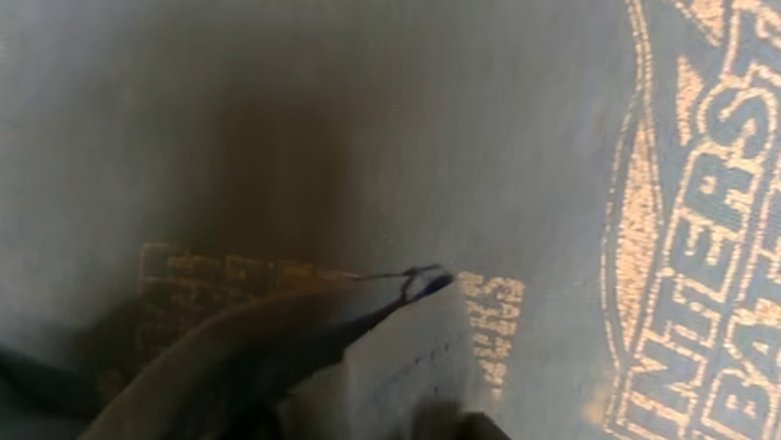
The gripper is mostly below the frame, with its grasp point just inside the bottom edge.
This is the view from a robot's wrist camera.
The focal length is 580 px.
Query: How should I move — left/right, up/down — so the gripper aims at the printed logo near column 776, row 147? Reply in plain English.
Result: Relative to where the gripper currently aims, the printed logo near column 776, row 147 lies 2.7 inches to the right and 1.7 inches up.
